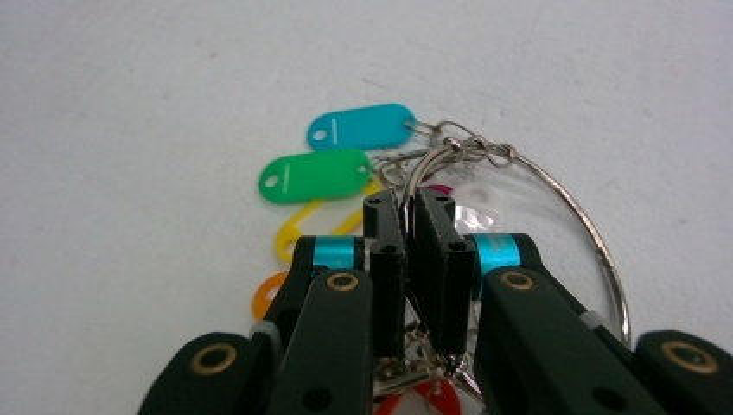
the point at (624, 142) depth value = 6 in.
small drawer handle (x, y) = No small drawer handle in this image.
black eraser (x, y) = Not in this picture.
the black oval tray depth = No black oval tray in view.
range to the point at (498, 97) = 7 in.
